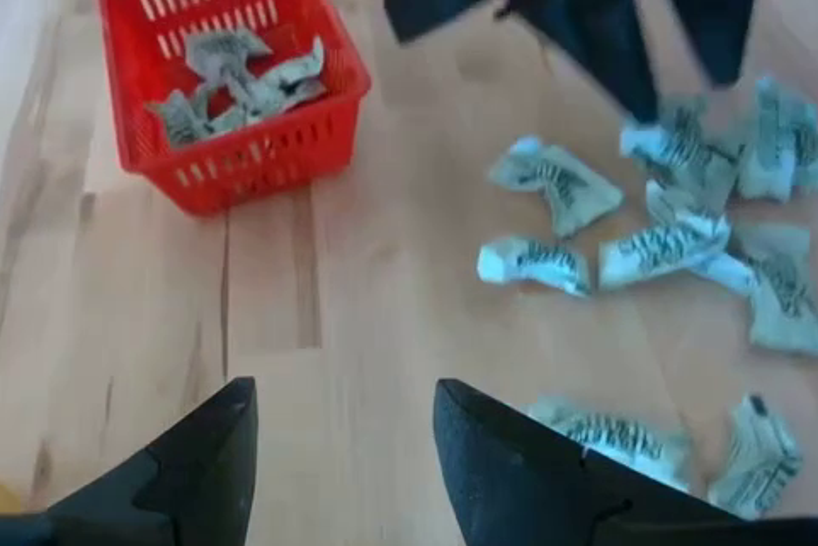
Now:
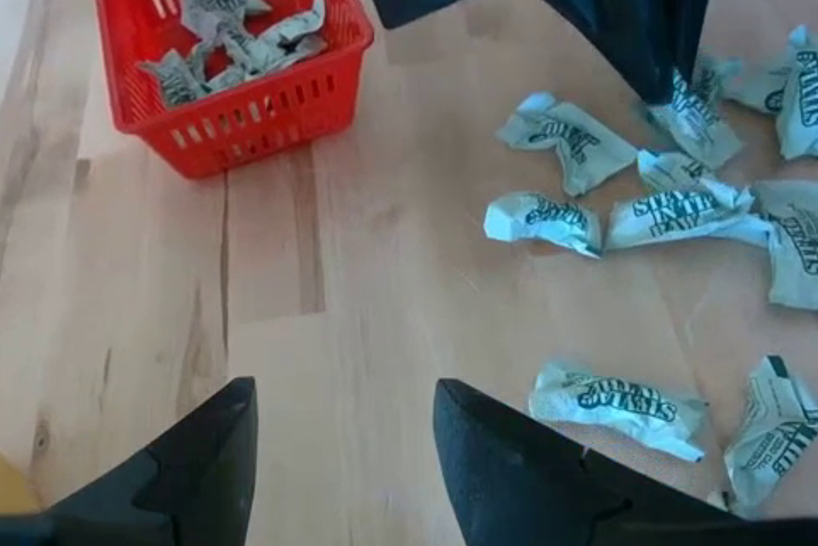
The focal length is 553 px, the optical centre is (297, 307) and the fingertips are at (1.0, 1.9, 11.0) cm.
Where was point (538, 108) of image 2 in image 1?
[528, 151]
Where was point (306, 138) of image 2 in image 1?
[306, 177]
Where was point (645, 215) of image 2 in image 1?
[631, 254]
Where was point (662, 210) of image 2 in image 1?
[647, 248]
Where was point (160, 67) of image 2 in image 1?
[165, 107]
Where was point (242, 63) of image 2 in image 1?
[244, 104]
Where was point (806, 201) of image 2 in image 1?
[782, 245]
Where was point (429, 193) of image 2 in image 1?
[424, 231]
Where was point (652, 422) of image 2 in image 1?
[638, 459]
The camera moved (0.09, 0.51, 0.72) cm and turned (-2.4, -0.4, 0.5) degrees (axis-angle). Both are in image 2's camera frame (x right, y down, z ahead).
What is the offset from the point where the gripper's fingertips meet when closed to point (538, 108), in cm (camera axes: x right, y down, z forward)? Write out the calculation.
In image 1: (528, 151)
Lens distortion: small, but the parallax is too slight for a reliable depth
Estimated depth ≈ 25.1 cm
Right of the camera = (x - centre x) · depth / focal length = (538 - 297) · 25.1 / 553 = 10.9 cm
Down from the camera = (y - centre y) · depth / focal length = (108 - 307) · 25.1 / 553 = -9.0 cm
From the fingertips = (right, down, depth) - fingertips = (10.9, -9.0, 25.1) - (1.0, 1.9, 11.0) = (9.9, -10.9, 14.1) cm
Would closing now pinch that exact spot? no
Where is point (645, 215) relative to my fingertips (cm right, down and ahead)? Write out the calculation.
In image 1: (631, 254)
Lens distortion: small, but the parallax is too slight for a reliable depth
Estimated depth ≈ 21.3 cm
Right of the camera ≈ 13.6 cm
Down from the camera ≈ -3.6 cm
From the fingertips = (right, down, depth) - fingertips = (13.6, -3.6, 21.3) - (1.0, 1.9, 11.0) = (12.6, -5.5, 10.3) cm
Would closing now pinch that exact spot? no
